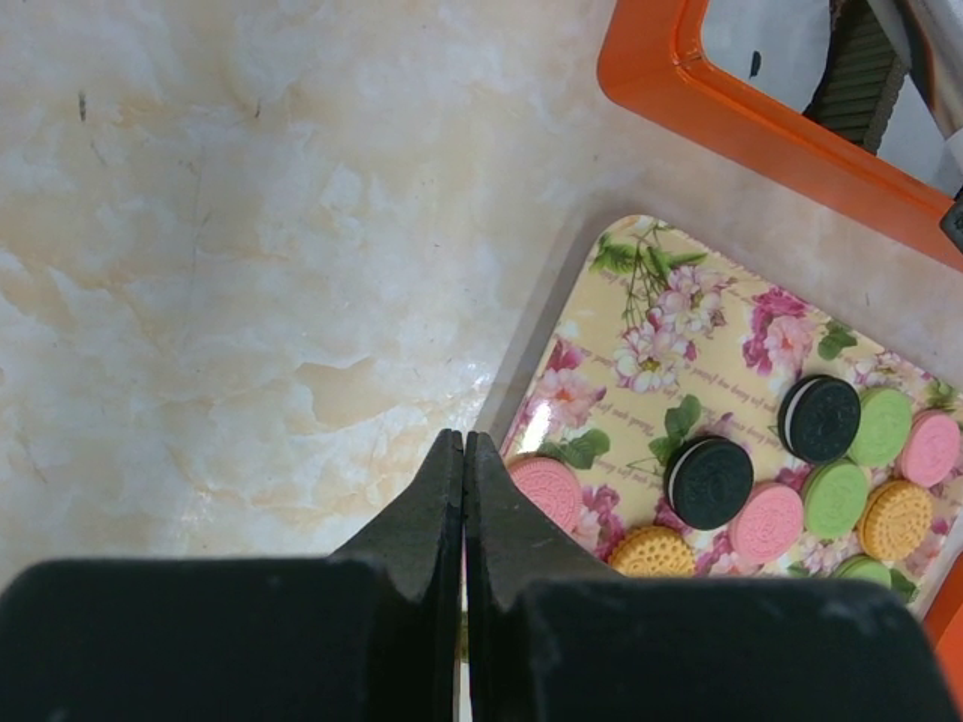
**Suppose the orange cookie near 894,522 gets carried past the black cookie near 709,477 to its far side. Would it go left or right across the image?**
Left.

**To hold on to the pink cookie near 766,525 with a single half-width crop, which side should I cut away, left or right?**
Left.

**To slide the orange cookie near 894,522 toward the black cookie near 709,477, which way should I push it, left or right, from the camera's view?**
Left.

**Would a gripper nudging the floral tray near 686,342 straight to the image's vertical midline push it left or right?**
Left.

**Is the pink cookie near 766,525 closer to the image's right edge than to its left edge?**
Yes.

